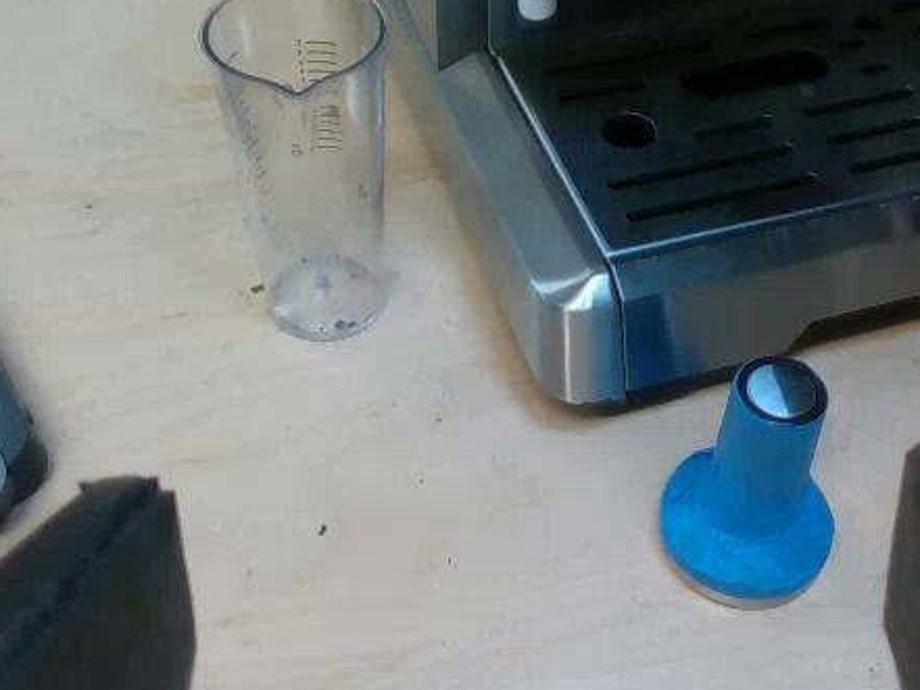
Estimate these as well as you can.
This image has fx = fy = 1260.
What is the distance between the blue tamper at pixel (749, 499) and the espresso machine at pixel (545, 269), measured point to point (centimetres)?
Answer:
9.1 centimetres
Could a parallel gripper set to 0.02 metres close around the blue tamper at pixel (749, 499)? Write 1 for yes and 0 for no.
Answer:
0
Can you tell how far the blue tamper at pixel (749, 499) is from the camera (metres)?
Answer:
0.347 metres
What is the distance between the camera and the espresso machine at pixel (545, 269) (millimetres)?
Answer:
384 millimetres
